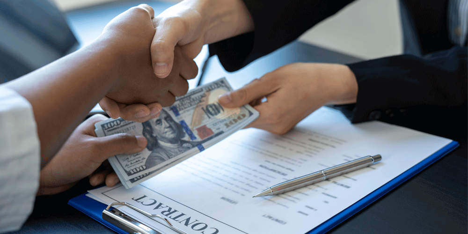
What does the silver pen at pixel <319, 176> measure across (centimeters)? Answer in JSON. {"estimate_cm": 0.9}
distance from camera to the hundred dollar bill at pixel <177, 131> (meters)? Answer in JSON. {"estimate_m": 0.418}
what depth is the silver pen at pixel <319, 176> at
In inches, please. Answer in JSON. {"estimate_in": 14.5}
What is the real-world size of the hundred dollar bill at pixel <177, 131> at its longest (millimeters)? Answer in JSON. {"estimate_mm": 152}
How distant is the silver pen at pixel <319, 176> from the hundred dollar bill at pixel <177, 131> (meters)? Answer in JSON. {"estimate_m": 0.150}
